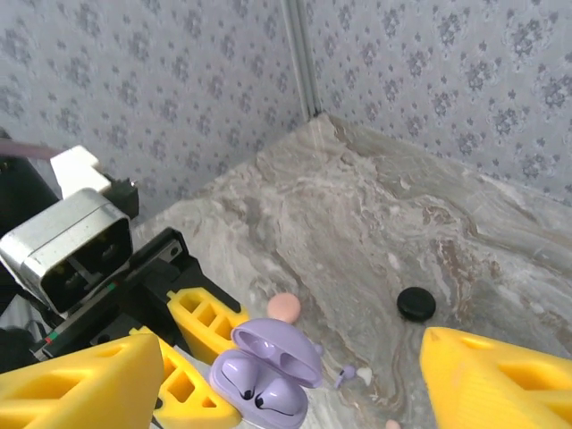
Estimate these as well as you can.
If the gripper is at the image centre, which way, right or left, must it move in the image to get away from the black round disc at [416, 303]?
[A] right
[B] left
[B] left
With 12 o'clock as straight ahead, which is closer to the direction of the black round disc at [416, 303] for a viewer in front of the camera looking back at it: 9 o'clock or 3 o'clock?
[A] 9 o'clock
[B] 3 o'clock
[A] 9 o'clock
